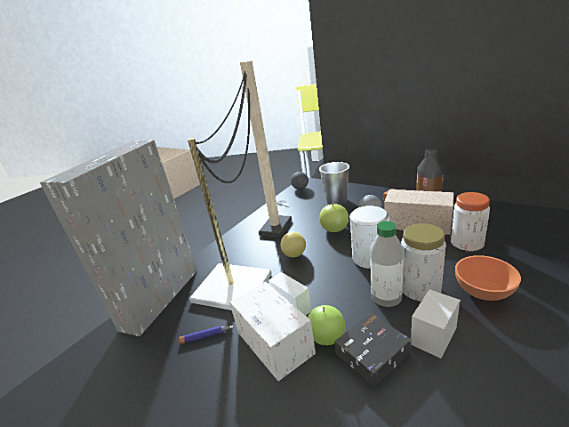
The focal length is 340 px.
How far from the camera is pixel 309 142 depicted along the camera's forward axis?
2676 millimetres

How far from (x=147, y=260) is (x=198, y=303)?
0.131 metres

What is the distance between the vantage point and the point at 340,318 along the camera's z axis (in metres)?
0.523

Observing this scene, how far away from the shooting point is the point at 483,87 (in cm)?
89.8

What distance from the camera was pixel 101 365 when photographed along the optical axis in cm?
56.7

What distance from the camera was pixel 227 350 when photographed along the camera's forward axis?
55.7cm

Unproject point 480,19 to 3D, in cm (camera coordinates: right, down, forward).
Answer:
(48.5, -48.1, 83.6)

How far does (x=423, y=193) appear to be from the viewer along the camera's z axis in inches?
30.81

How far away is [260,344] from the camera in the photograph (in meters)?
0.493

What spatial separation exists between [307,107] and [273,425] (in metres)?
2.661

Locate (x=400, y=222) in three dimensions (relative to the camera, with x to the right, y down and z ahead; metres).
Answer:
(0.269, 0.022, 0.784)

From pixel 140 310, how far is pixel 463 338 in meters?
0.541

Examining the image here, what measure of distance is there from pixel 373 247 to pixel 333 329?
14.7 cm

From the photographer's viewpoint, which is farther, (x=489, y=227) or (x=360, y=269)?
(x=489, y=227)

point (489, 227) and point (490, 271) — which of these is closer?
point (490, 271)

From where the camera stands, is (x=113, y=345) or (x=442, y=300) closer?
(x=442, y=300)

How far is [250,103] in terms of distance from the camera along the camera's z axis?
72.5 centimetres

